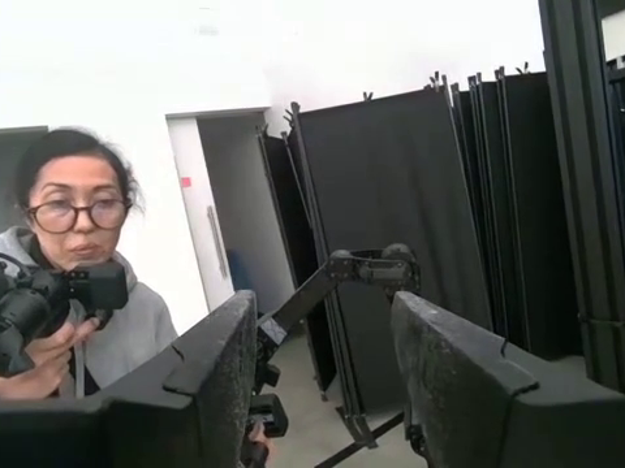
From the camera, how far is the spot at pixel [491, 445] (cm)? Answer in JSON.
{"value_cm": 7}
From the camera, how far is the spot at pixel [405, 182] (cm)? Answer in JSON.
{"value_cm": 225}
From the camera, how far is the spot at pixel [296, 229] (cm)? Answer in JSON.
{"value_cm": 260}
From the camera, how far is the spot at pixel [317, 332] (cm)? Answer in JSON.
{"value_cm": 266}
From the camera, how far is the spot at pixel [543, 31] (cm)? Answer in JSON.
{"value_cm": 40}
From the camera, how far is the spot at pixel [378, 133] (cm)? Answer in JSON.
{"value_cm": 221}
